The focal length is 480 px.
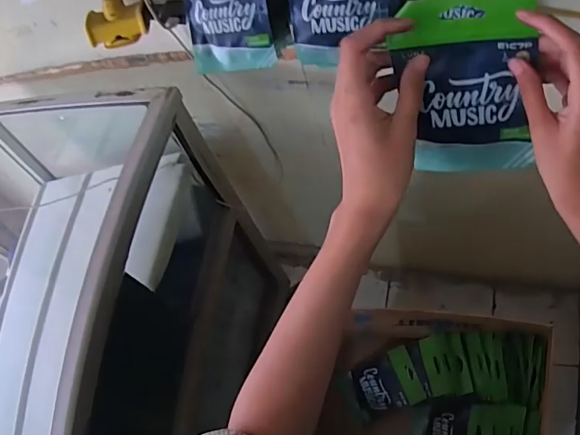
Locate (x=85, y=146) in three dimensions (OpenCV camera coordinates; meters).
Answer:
(-0.454, -0.159, 0.982)

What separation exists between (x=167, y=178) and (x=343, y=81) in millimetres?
504

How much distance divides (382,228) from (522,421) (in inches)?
18.70

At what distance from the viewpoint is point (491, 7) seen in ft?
0.878

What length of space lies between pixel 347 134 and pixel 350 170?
0.085 ft

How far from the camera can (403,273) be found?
131.8 centimetres

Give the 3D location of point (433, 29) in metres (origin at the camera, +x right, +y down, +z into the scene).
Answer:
(0.088, -0.123, 0.285)

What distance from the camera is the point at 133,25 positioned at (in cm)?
59.0

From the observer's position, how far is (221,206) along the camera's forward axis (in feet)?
2.817

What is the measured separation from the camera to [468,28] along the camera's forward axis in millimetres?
280

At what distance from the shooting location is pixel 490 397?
651 mm

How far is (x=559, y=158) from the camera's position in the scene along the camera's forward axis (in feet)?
0.877

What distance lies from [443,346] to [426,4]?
582mm

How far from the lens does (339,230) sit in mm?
329

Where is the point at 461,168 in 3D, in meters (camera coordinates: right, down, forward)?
(0.136, -0.040, 0.368)

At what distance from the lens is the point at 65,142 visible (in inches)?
39.97

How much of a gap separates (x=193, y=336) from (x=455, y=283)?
0.833 m
